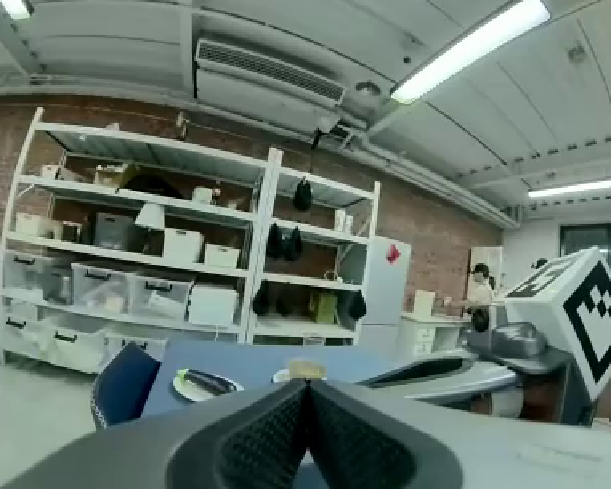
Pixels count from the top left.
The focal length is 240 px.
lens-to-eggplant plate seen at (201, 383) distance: 0.5 m
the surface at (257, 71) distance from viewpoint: 1.7 m
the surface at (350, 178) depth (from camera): 2.8 m
